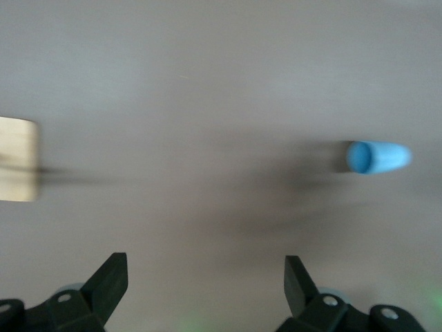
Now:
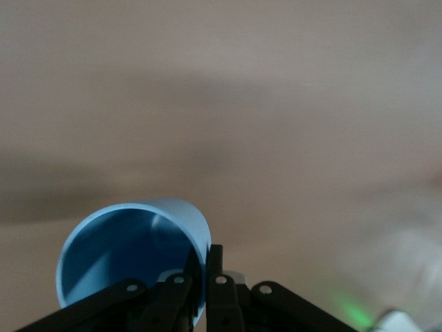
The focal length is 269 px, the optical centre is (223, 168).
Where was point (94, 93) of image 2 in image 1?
[255, 94]
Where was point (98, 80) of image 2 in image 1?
[257, 88]
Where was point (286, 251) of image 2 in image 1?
[371, 210]
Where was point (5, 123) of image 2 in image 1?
[217, 109]
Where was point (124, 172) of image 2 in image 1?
[266, 138]
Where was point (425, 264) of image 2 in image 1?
out of view
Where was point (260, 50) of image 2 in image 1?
[344, 65]
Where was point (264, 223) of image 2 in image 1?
[352, 184]
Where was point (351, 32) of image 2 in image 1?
[412, 47]
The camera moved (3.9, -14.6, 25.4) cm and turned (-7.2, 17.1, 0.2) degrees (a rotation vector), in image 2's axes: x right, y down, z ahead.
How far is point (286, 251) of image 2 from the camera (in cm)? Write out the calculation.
In image 1: (371, 210)
Lens distortion: small
Without the rotation = (371, 210) rotated by (7.2, -17.1, -0.2) degrees = (278, 173)
Shift in y = 173 - 251 = -78 px
Pixels from centre = 173 - 168 = 5 px
Depth = (focal length * move down - pixels from centre * move ahead) / shift = (269 * (-14.6) - 5 * 25.4) / (-78) = (-3927.4 - 127) / (-78) = -4054.4 / (-78) = 52.0 cm
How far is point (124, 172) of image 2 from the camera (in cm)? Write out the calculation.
In image 1: (266, 138)
Lens distortion: small
Without the rotation = (266, 138) rotated by (7.2, -17.1, -0.2) degrees = (185, 103)
Shift in y = 103 - 172 = -69 px
Pixels from centre = 103 - 168 = -65 px
Depth = (focal length * move down - pixels from centre * move ahead) / shift = (269 * (-14.6) - (-65) * 25.4) / (-69) = (-3927.4 - (-1651)) / (-69) = -2276.4 / (-69) = 33.0 cm
